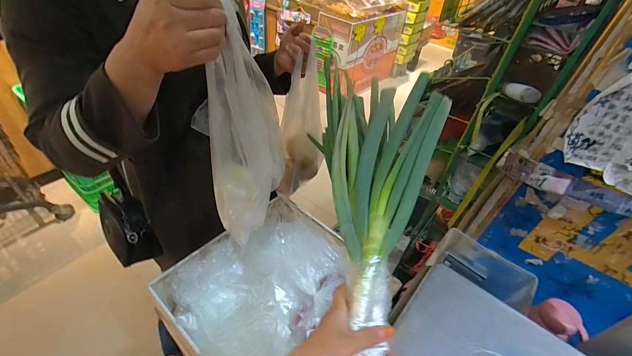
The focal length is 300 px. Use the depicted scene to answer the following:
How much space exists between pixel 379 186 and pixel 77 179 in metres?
2.002

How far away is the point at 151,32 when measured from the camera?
33.3 centimetres

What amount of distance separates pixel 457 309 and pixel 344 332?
254 millimetres

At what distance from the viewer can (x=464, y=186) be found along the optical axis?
2.489ft

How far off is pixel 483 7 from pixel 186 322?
86.8 cm

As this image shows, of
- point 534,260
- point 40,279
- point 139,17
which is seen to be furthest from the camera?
point 40,279

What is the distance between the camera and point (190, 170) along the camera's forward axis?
0.664 metres

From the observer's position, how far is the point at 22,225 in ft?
5.987

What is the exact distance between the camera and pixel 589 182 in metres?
0.492

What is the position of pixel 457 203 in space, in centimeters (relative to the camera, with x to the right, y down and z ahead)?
(37.5, 6.7, 78.9)

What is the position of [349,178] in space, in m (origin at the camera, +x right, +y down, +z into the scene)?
(0.049, 0.002, 0.435)

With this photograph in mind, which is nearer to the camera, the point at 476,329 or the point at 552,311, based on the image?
the point at 476,329

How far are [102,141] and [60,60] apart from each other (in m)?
0.152

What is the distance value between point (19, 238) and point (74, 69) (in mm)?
1992

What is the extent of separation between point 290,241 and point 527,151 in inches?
22.64

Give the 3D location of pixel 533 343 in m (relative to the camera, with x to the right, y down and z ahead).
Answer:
(0.342, 0.260, 0.465)

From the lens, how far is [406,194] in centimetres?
39.7

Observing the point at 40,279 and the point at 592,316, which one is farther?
the point at 40,279

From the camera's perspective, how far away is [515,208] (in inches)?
23.33

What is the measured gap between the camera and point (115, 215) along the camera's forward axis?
2.323ft

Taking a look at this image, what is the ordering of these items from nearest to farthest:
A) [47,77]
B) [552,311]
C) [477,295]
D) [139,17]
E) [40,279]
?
[139,17], [47,77], [477,295], [552,311], [40,279]

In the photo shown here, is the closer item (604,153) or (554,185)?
(604,153)

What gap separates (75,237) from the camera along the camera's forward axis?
1.834 m
